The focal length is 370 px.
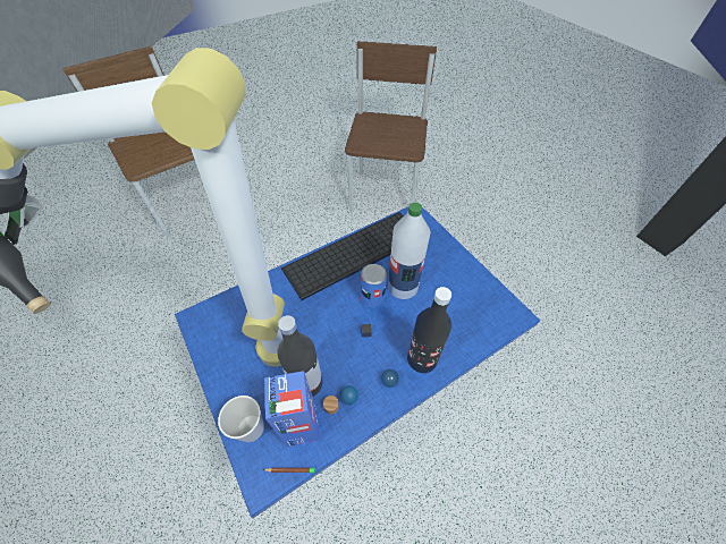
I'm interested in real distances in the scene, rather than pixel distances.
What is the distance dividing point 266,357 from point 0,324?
1.904 m

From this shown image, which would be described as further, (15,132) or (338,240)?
(338,240)

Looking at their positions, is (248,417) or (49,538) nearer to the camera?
(248,417)

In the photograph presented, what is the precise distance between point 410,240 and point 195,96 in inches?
22.16

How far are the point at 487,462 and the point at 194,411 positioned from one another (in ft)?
4.181

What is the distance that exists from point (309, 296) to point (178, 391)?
3.488ft

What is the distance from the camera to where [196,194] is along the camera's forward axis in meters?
2.479

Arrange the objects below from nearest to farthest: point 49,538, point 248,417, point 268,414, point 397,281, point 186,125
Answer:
point 186,125 < point 268,414 < point 248,417 < point 397,281 < point 49,538

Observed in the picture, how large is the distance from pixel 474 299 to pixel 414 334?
1.020ft

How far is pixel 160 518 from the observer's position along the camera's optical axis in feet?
4.584

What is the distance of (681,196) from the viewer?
195.8cm

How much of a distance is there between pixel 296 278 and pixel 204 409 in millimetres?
976

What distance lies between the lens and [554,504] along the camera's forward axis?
142.6 centimetres

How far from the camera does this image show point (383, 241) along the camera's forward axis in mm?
1147

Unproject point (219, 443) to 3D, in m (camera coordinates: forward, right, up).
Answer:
(1.554, -0.606, -0.726)

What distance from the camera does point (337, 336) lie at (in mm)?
969

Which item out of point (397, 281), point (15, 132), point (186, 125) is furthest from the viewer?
point (397, 281)

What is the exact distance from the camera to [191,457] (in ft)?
4.996

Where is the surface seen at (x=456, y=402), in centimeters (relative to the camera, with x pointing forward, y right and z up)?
(165.7, 42.2, -59.0)

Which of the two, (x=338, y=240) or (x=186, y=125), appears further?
(x=338, y=240)

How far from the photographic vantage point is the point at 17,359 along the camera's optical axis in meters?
1.775

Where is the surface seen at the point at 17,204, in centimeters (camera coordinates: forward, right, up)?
(62.6, -58.8, 11.5)

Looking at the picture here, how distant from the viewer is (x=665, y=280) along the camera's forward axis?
206.3 cm
